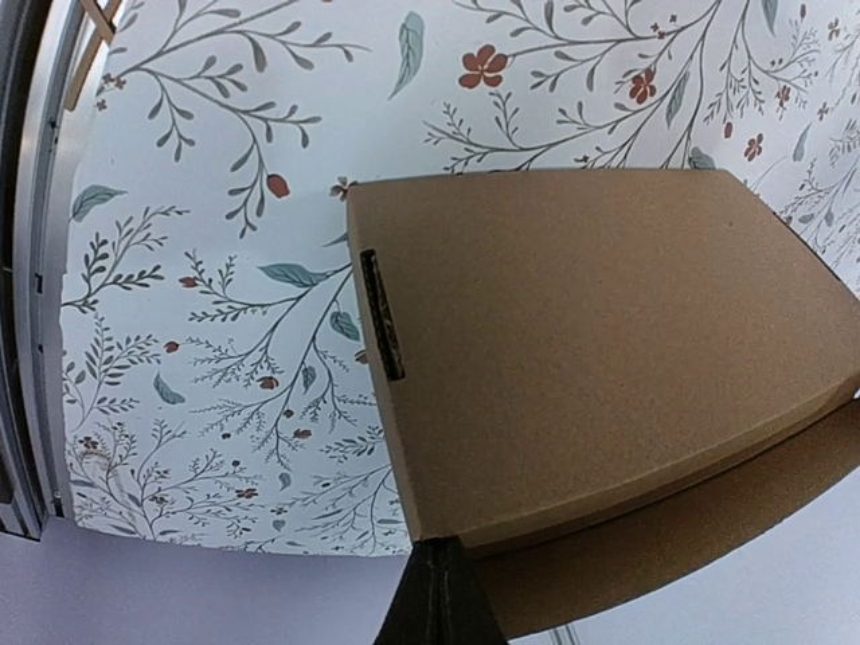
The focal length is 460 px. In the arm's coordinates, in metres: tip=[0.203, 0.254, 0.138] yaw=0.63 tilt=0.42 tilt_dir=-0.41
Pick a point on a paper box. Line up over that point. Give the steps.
Paper box: at (591, 350)
Spot straight below the gripper: (359, 224)
Gap right in the picture: about 0.052 m
Gap up in the picture: about 0.013 m (measured parallel to the ground, though from here the point appears below the landing spot)
Picture right, in the arm's axes = (cos(yaw), sin(yaw)) = (cos(0.63), sin(0.63)) = (0.808, 0.589)
Picture up, in the arm's axes = (-sin(yaw), cos(yaw)) = (-0.589, 0.808)
Move = gap right * picture right + gap up * picture up = 0.052 * (0.808, 0.589) + 0.013 * (-0.589, 0.808) = (0.034, 0.041) m
New position = tip + move = (0.203, 0.254) + (0.034, 0.041) = (0.237, 0.295) m
Length of the move = sqrt(0.034^2 + 0.041^2) = 0.053 m
Already lined up (within 0.02 m)? 0.053 >= 0.02, so no
